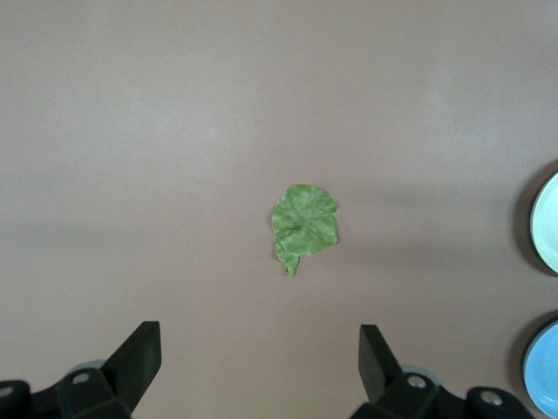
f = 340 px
How far to the side of the end effector does the lettuce at (x=305, y=222) lie?
Right 47 millimetres
How far is the lettuce at (x=305, y=222) in front of your fingers, counting only the gripper's forward direction?
366 millimetres
